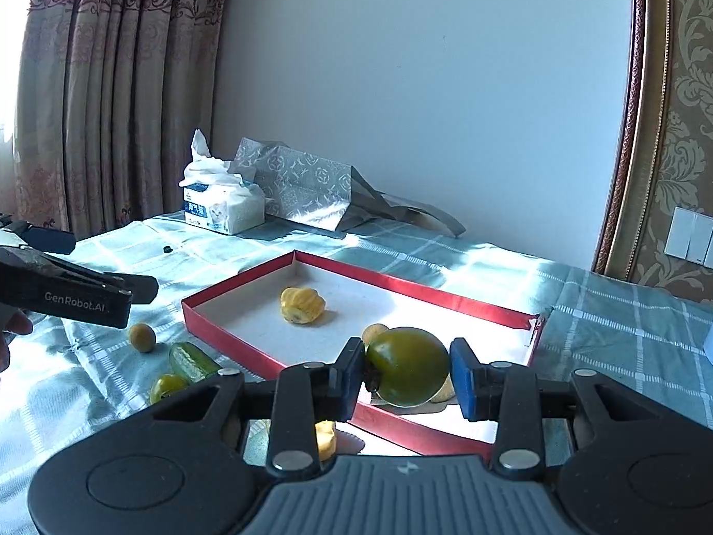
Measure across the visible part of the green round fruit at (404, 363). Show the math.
Actual span ≈ 2.9 cm
Opposite edges: (400, 407), (408, 326)
Span in the image = √((408 − 400)² + (407 − 326)²) = 81 px
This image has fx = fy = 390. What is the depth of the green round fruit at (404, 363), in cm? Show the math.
Distance from the camera = focal length × actual span ÷ span in the image = 390 × 2.9 ÷ 81 = 14.0 cm
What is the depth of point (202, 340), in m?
0.330
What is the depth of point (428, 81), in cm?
81.5
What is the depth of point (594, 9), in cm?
58.9
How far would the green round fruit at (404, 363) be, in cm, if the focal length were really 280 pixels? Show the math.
Distance from the camera = focal length × actual span ÷ span in the image = 280 × 2.9 ÷ 81 = 10.0 cm
